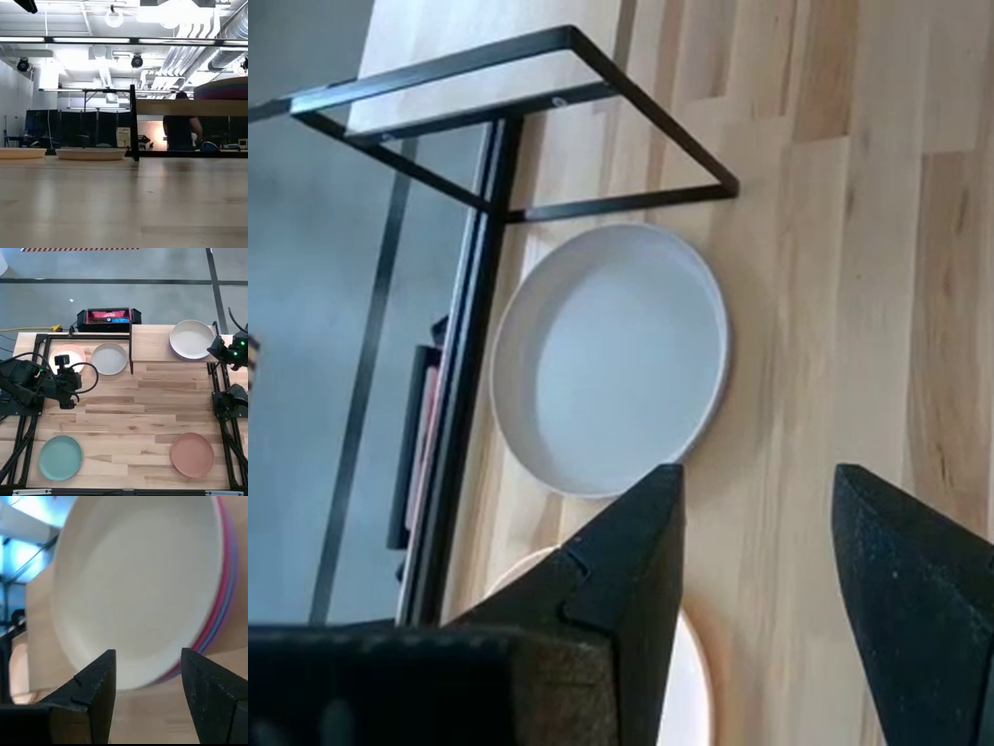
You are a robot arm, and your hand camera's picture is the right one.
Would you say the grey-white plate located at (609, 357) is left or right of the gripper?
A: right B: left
B: left
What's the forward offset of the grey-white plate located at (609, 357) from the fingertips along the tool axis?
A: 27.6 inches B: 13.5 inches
B: 13.5 inches
